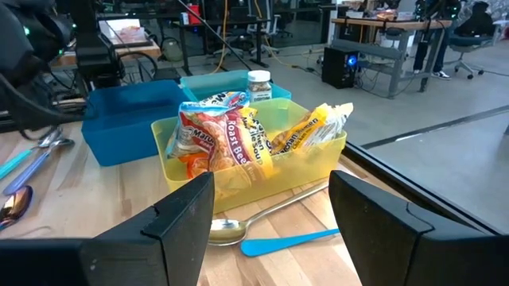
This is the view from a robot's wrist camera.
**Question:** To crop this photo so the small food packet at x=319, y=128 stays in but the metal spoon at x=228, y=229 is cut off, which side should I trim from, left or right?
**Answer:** left

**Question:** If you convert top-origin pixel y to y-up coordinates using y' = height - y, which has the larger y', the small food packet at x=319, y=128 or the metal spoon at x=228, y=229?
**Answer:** the small food packet

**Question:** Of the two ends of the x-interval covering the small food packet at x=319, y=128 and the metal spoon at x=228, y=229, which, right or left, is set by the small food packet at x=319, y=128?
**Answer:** right

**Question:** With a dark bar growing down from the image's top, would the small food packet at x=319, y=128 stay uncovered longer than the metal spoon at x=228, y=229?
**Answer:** no

